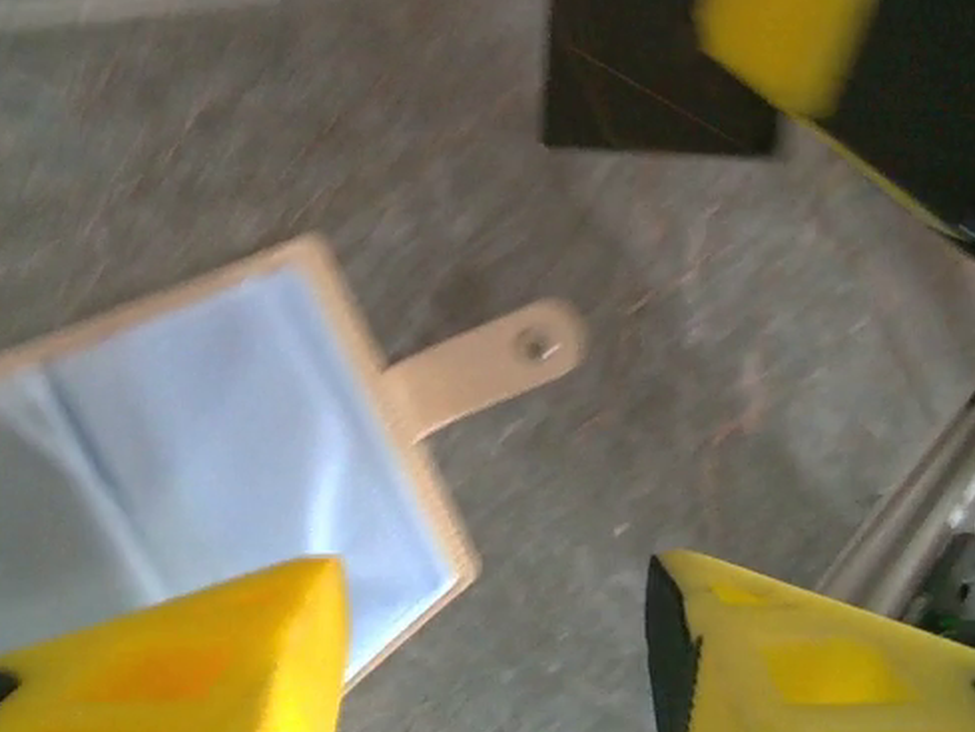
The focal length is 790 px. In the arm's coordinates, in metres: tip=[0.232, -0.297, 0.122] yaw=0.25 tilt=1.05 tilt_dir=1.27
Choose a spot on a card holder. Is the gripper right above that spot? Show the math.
Card holder: at (200, 445)
Where the gripper would land: (170, 606)
Offset right in the picture: about -0.001 m
Offset up in the picture: about 0.034 m
Picture right, in the arm's axes = (cos(yaw), sin(yaw)) = (cos(0.25), sin(0.25)) = (0.969, 0.247)
Picture up, in the arm's axes = (-sin(yaw), cos(yaw)) = (-0.247, 0.969)
Move = offset right * picture right + offset up * picture up = -0.001 * (0.969, 0.247) + 0.034 * (-0.247, 0.969) = (-0.009, 0.033) m
Target = tip + move = (0.232, -0.297) + (-0.009, 0.033) = (0.223, -0.264) m
Distance to move = sqrt((-0.009)^2 + 0.033^2) = 0.034 m
Lined up (within 0.02 m)? 0.034 >= 0.02, so no
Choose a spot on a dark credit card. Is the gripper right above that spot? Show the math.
Dark credit card: at (656, 4)
Where the gripper would land: (170, 606)
Offset right in the picture: about 0.048 m
Offset up in the picture: about 0.119 m
Picture right, in the arm's axes = (cos(yaw), sin(yaw)) = (cos(0.25), sin(0.25)) = (0.969, 0.247)
Picture up, in the arm's axes = (-sin(yaw), cos(yaw)) = (-0.247, 0.969)
Move = offset right * picture right + offset up * picture up = 0.048 * (0.969, 0.247) + 0.119 * (-0.247, 0.969) = (0.017, 0.127) m
Target = tip + move = (0.232, -0.297) + (0.017, 0.127) = (0.249, -0.170) m
Distance to move = sqrt(0.017^2 + 0.127^2) = 0.128 m
Lined up (within 0.02 m)? 0.128 >= 0.02, so no
